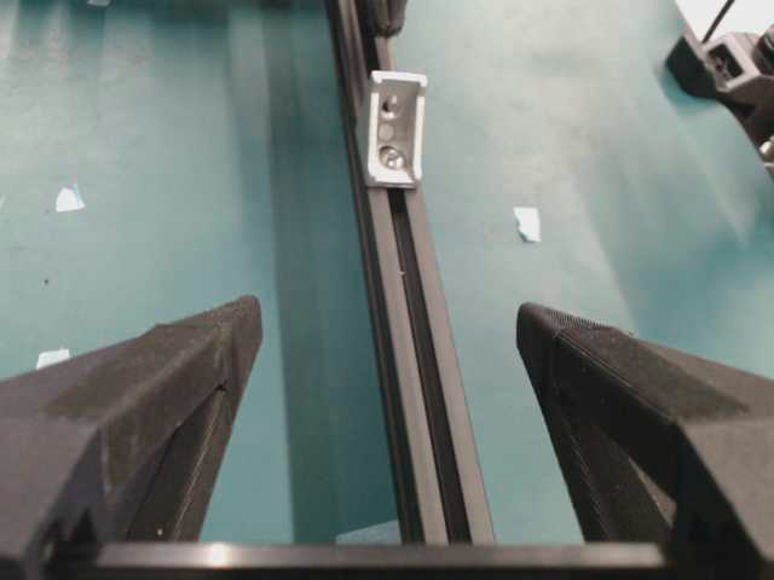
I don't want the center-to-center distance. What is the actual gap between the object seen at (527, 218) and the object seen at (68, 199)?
Approx. 16.9 cm

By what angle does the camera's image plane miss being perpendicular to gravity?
Approx. 38 deg

